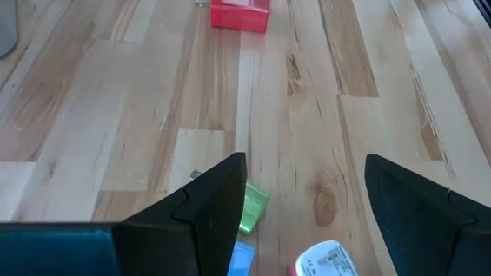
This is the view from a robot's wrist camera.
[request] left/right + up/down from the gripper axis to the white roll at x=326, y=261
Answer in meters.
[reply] Right by 0.015 m, then down by 0.068 m.
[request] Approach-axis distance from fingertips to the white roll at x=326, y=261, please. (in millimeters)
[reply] 21 mm.
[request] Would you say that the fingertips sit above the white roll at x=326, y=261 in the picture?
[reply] Yes.
